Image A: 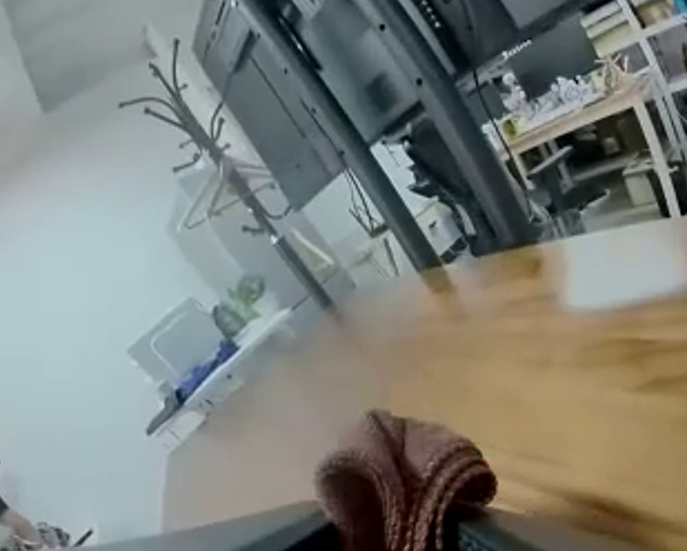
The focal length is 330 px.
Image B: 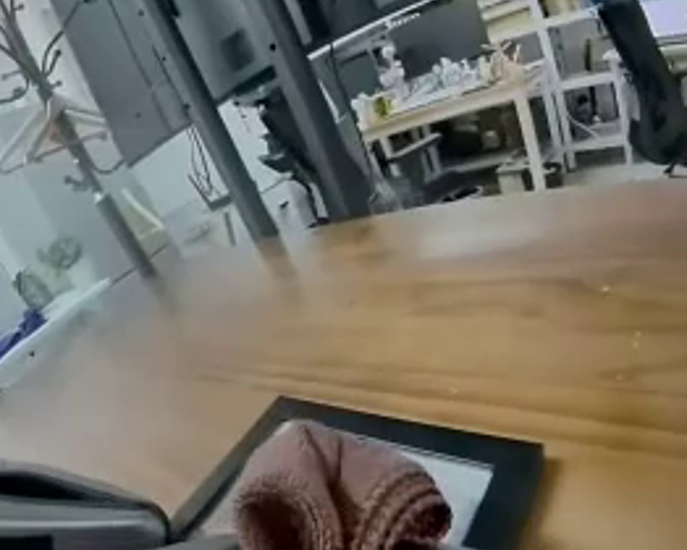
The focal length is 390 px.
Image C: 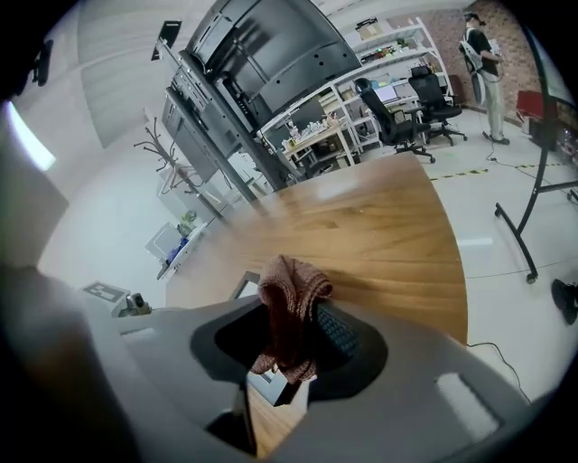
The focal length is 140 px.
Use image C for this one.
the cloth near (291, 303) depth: 0.091 meters
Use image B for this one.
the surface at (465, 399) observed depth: 0.190 meters
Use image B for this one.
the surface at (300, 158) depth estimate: 1.680 meters
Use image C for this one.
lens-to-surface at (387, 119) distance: 1.046 meters
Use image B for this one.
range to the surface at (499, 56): 1.793 meters
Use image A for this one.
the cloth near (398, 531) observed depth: 0.076 meters
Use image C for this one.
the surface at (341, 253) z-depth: 0.165 meters
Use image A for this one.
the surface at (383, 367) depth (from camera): 0.377 meters
